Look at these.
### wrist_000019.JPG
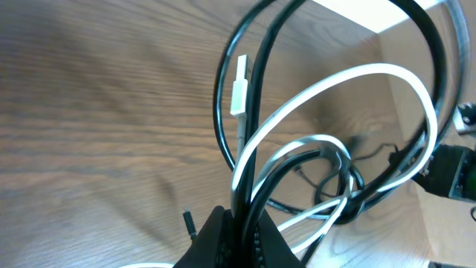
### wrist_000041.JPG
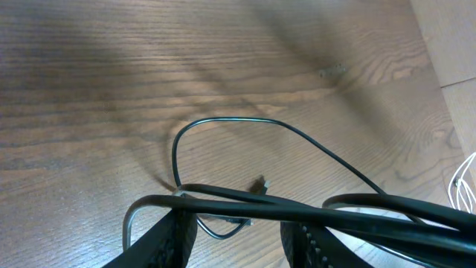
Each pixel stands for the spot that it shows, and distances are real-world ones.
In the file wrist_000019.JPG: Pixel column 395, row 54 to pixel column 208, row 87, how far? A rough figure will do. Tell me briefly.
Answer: 32 inches or so.
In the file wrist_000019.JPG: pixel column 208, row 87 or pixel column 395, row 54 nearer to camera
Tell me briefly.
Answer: Pixel column 208, row 87, by the look of it.
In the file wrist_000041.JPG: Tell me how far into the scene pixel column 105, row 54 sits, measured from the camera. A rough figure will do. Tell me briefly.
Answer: Maybe 9 inches.
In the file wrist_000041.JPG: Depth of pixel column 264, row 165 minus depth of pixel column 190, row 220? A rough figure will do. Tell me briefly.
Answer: Close to 9 inches.
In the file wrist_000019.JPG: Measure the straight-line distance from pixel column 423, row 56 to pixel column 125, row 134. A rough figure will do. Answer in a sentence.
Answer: That's roughly 37 inches.
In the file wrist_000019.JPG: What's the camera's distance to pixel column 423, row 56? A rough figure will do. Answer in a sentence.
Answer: That's 31 inches.
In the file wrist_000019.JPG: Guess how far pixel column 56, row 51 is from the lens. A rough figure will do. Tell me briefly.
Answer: Maybe 9 inches.
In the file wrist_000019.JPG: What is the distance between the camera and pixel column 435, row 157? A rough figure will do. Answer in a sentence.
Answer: Its depth is about 12 inches.
